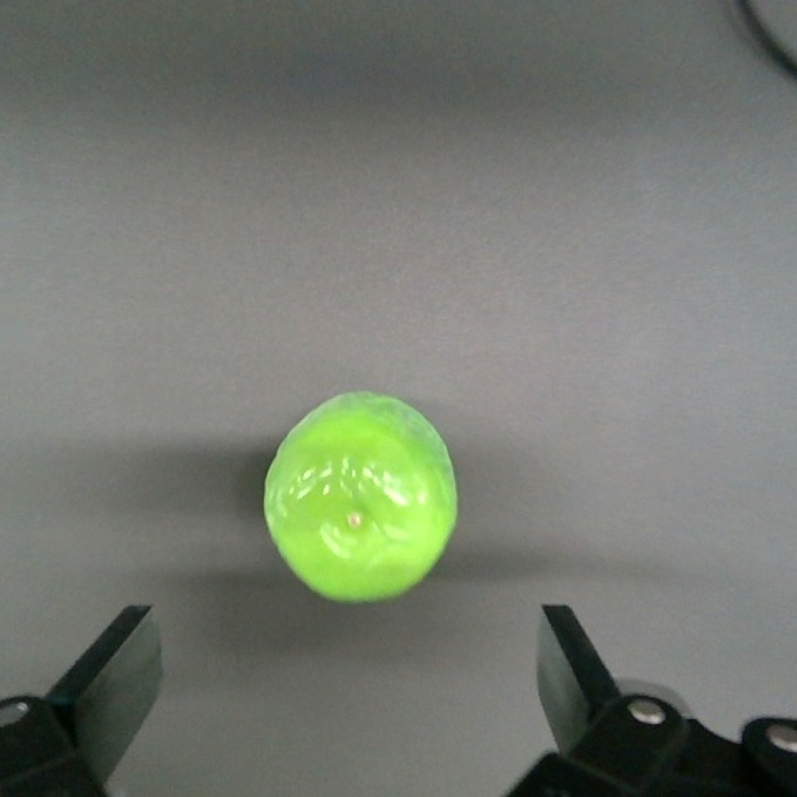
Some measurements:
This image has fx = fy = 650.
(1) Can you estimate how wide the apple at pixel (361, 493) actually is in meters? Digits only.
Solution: 0.072
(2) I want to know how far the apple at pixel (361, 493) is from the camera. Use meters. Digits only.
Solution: 0.205
